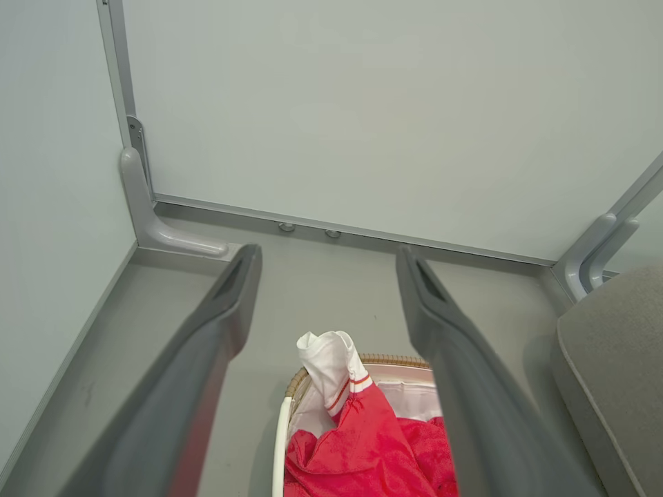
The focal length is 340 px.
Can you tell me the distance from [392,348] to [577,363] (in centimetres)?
29.4

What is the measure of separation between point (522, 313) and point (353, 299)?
1.298 ft

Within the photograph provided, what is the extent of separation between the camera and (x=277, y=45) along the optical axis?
1.570 feet

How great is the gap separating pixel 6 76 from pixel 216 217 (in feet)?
1.713

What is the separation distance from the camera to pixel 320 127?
56.9cm

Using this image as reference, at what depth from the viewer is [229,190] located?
0.653 metres

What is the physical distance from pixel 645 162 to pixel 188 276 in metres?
0.900

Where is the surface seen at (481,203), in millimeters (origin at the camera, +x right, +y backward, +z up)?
(306, -695, 92)

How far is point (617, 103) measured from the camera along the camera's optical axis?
55.6 cm

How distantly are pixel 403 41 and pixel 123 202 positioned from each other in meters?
0.480

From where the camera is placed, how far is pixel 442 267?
2.689 feet

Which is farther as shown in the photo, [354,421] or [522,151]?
[522,151]

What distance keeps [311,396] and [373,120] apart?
435mm

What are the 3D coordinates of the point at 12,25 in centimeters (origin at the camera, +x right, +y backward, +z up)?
(-25.4, -23.9, 17.8)

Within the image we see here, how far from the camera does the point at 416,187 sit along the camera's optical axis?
2.168ft

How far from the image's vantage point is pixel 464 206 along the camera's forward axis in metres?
0.696

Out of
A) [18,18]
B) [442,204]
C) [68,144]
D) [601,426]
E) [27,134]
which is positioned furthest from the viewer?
[442,204]

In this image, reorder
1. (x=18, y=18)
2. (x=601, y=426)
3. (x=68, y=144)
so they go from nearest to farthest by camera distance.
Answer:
(x=18, y=18), (x=68, y=144), (x=601, y=426)

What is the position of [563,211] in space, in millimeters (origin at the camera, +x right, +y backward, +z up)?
(489, -715, 78)

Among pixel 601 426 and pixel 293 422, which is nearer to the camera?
pixel 293 422

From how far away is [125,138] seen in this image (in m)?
0.457

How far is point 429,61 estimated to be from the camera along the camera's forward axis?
0.503m

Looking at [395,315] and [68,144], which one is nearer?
[68,144]
